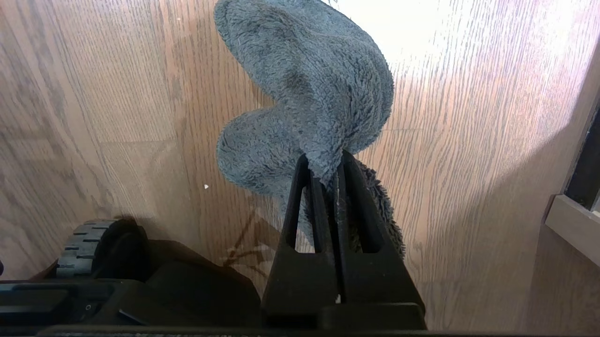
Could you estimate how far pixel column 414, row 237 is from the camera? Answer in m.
0.558 m

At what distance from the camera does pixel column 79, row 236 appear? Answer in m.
0.447 m

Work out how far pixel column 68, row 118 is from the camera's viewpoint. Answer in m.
0.465 m

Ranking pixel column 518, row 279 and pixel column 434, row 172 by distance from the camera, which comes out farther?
Pixel column 518, row 279

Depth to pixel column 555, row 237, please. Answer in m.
0.544 m

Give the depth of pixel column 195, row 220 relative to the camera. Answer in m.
0.541 m

